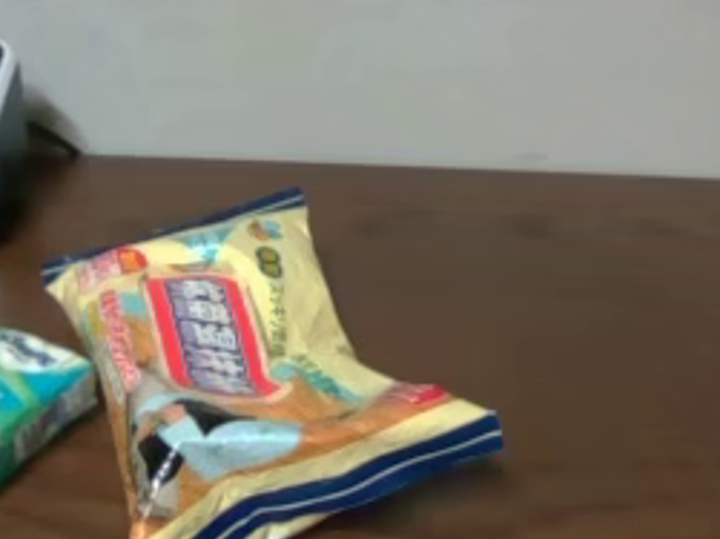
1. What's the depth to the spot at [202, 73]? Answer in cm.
58.6 centimeters.
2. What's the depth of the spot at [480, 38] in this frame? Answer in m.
0.575 meters.
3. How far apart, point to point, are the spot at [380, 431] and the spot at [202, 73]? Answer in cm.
35.4 centimeters.
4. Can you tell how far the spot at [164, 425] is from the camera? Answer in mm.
294 millimeters.
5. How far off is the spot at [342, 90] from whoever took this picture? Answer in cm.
59.1 centimeters.
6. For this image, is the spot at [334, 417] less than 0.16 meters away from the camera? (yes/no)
No.
